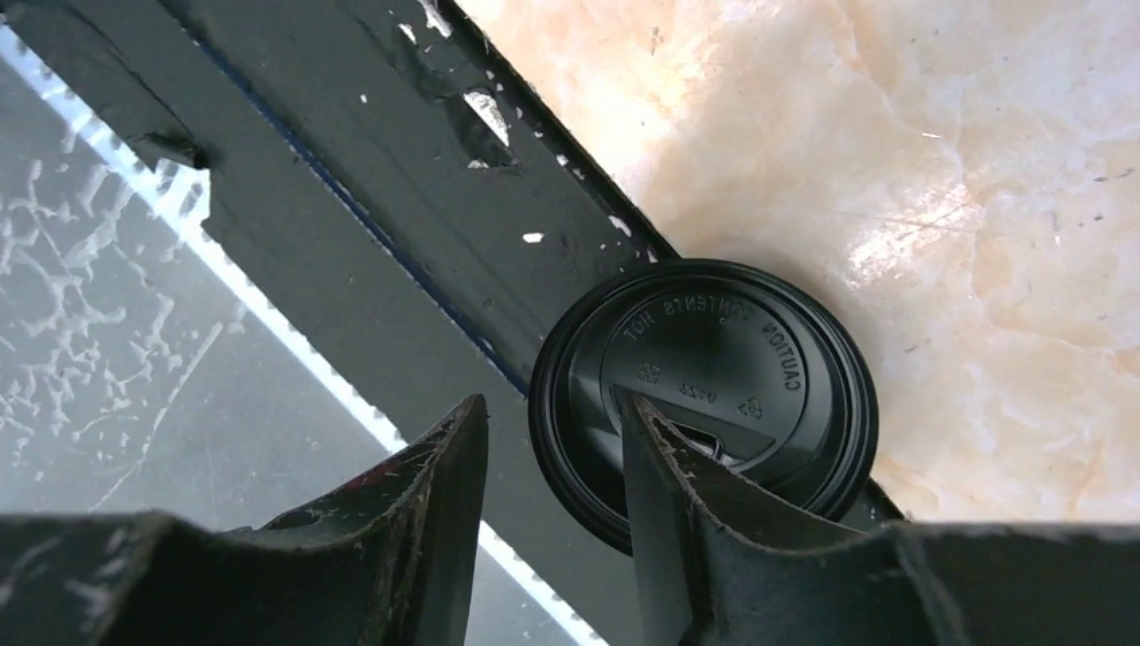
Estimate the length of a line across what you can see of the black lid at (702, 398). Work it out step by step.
Real span ≈ 9.4 cm
Edge pixels: (528, 427), (867, 371)
Span in the image = √((867 − 528)² + (427 − 371)²) = 344 px
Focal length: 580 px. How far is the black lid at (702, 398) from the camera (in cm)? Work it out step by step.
Depth = focal length × real span / span in the image = 580 × 9.4 / 344 = 15.8 cm
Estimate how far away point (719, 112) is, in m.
0.145
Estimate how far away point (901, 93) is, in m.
0.132
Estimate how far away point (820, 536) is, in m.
0.064
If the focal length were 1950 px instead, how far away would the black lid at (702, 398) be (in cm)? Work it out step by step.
Depth = focal length × real span / span in the image = 1950 × 9.4 / 344 = 53.3 cm
